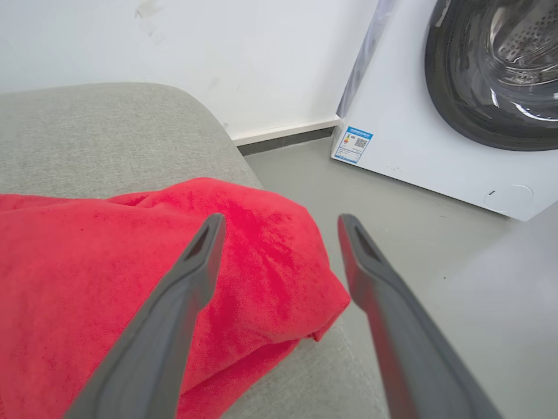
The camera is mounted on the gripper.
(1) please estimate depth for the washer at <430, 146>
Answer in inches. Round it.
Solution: 27 in.
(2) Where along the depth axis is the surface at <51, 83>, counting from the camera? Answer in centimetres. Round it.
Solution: 45 cm.
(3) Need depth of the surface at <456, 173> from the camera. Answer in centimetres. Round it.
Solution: 72 cm.
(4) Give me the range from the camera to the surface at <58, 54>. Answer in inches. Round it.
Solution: 17 in.
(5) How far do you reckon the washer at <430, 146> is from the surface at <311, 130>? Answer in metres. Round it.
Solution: 0.30 m.
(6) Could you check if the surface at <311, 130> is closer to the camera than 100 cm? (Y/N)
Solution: Y.
